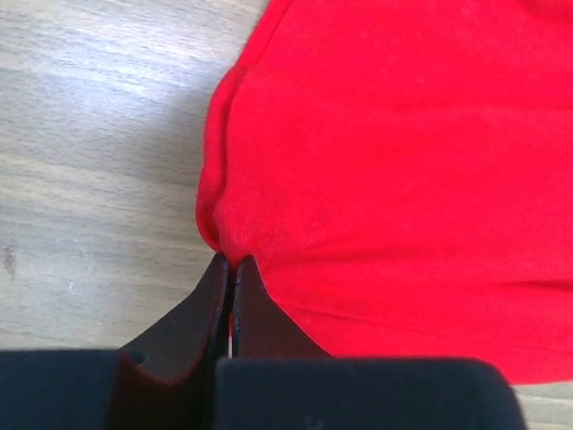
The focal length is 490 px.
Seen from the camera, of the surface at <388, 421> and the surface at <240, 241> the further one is the surface at <240, 241>.
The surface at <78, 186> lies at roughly 0.185 meters from the camera.
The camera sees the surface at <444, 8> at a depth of 0.199 meters.
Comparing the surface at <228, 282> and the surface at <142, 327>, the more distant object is the surface at <142, 327>.
